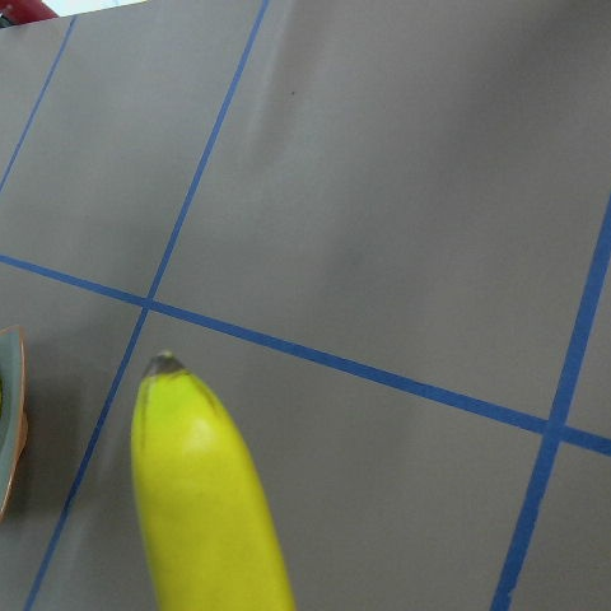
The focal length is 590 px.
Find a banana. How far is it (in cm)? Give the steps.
Location: (213, 471)
Edge pixels: (136, 505), (255, 474)
Apparent size = sqrt((255 - 136)**2 + (505 - 474)**2) = 123 px
Actual size ~ 3.3 cm
Depth = focal length * actual size / apparent size = 590 * 3.3 / 123 = 15.8 cm
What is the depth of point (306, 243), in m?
0.534
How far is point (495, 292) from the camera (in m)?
0.424
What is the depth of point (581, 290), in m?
0.392
